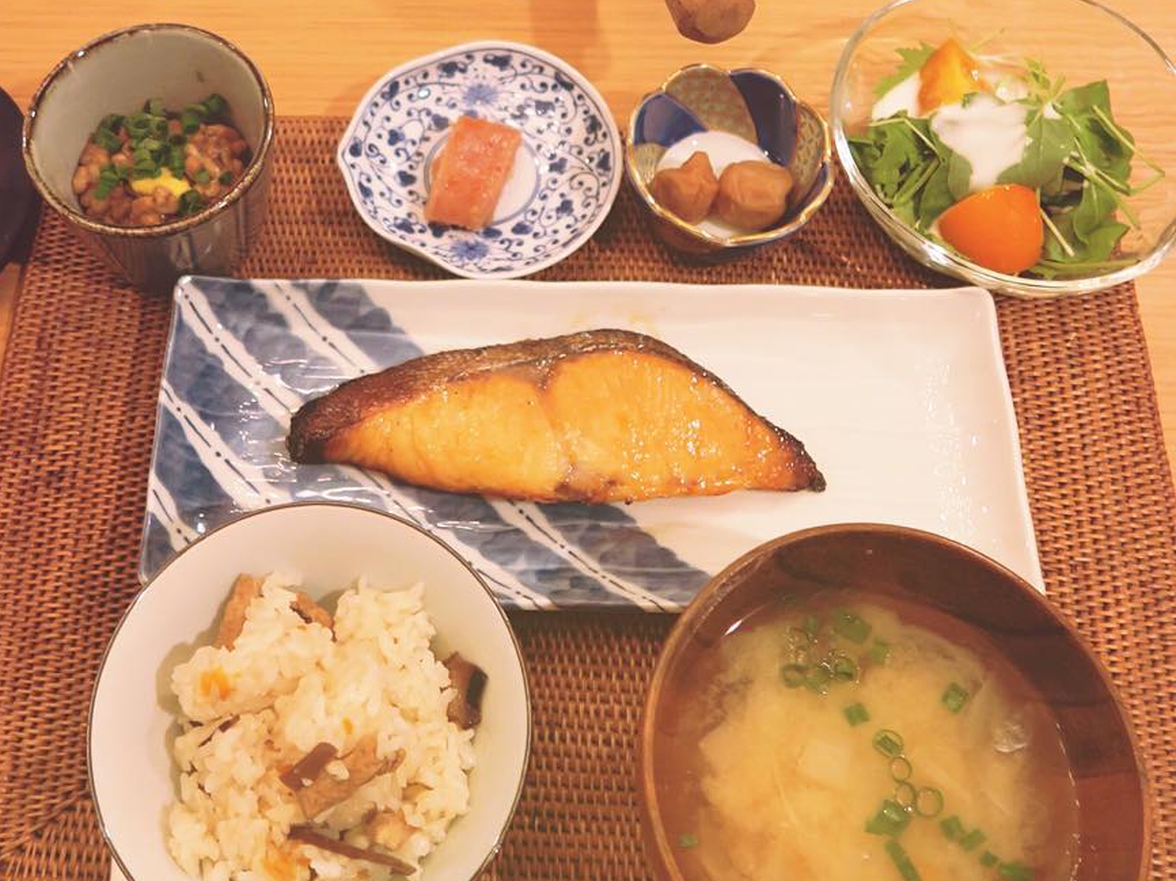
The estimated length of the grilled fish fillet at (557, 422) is 5.4 in.
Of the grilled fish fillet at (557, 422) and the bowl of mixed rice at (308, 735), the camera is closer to the bowl of mixed rice.
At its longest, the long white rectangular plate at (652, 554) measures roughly 9.4 in.
